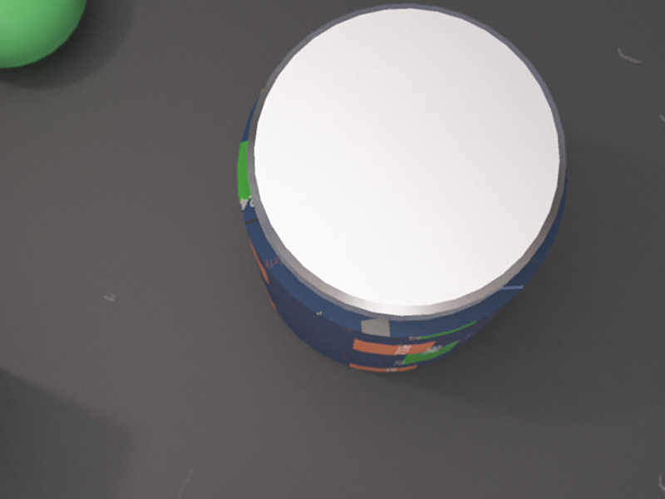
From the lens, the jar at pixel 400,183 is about 329 mm away.
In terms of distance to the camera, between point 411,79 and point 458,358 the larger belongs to point 458,358.
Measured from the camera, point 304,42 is 336 mm away.
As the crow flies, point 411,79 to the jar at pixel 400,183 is 26 mm.
